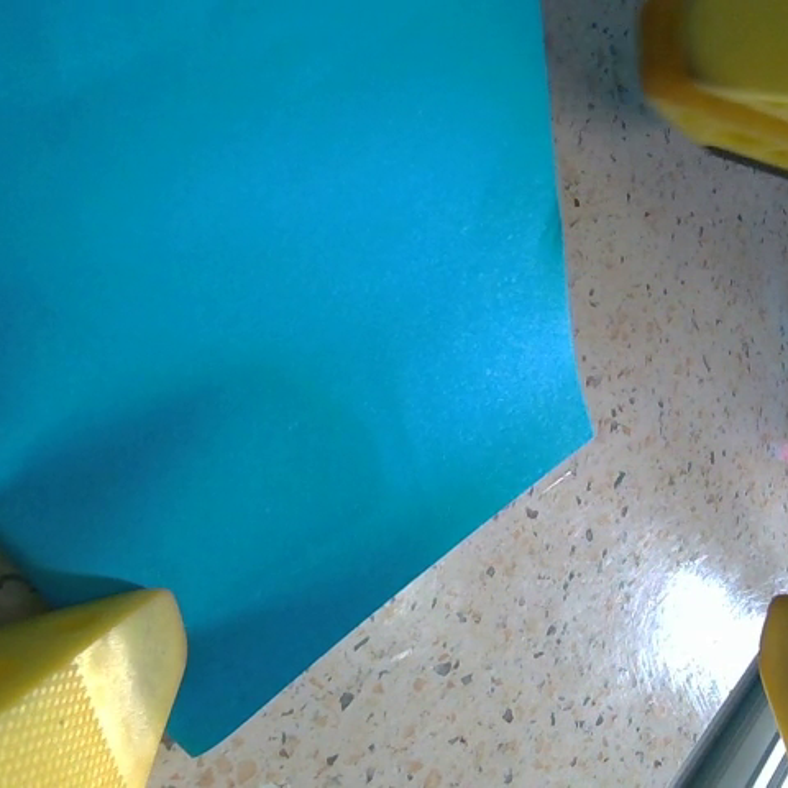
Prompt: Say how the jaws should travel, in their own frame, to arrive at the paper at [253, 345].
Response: 3.5 cm left / 3.3 cm up / 2.7 cm forward

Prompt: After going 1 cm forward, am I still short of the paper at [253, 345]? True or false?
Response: true

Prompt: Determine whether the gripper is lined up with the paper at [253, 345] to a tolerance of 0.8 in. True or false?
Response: false

